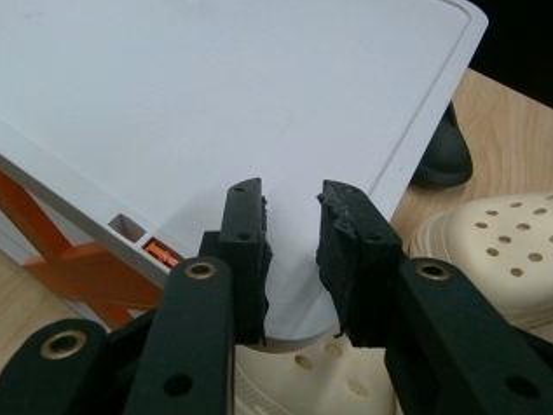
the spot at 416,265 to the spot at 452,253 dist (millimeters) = 220
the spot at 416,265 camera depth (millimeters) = 75
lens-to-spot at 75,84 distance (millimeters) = 126
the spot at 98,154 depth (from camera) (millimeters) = 107
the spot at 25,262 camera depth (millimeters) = 243
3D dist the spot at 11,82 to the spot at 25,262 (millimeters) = 169
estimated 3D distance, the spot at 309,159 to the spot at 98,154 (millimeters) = 66
